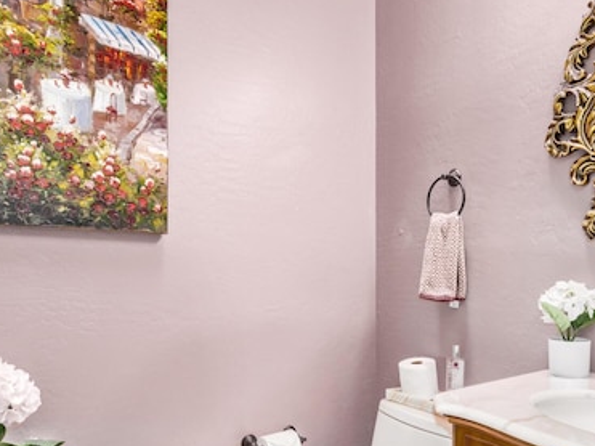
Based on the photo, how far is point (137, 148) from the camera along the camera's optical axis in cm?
168

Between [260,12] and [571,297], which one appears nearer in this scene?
[571,297]

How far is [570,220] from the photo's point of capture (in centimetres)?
145

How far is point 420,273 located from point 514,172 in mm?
531

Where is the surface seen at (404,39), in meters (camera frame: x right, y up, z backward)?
(0.45, 0.74, -2.11)

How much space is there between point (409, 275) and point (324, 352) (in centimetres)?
47

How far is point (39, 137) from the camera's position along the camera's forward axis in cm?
154

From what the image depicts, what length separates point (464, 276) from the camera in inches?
67.7

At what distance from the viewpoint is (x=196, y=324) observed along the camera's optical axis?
70.0 inches

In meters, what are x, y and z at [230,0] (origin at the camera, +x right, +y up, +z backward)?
(-0.23, 0.78, -1.92)

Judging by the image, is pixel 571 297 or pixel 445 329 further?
pixel 445 329

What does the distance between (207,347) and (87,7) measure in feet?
3.65

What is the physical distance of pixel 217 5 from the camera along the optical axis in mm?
1895

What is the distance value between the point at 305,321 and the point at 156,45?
109cm

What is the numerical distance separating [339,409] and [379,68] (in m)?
1.46

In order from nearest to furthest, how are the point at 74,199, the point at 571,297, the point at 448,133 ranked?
the point at 571,297 < the point at 74,199 < the point at 448,133

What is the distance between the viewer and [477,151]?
5.78 ft

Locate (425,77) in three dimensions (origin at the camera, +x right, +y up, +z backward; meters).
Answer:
(0.51, 0.56, -2.00)

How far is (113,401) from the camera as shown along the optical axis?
162cm

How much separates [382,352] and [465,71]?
117 cm

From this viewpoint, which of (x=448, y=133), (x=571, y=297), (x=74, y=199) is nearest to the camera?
(x=571, y=297)

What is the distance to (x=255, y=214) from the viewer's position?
1911 mm

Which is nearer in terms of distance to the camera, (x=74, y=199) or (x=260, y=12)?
(x=74, y=199)
